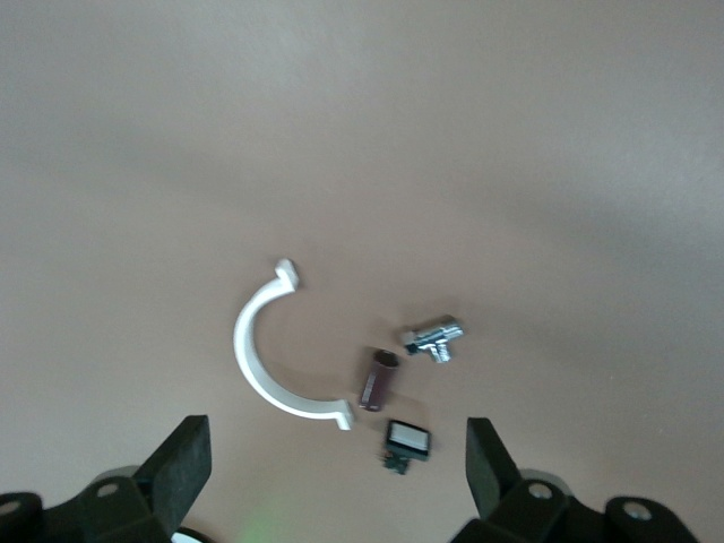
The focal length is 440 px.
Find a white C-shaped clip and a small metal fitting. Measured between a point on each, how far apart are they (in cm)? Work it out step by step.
White C-shaped clip: at (300, 406), depth ~ 49.1 cm
Small metal fitting: at (433, 338), depth ~ 43.5 cm
Gap across the image ~ 16.4 cm
Depth gap = 49.1 - 43.5 = 5.6 cm
Distance = sqrt(gap across the image**2 + depth gap**2) = sqrt(16.4**2 + 5.6**2) = 17.3 cm
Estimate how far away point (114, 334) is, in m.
0.509
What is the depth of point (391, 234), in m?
0.423
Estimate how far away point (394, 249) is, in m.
0.428
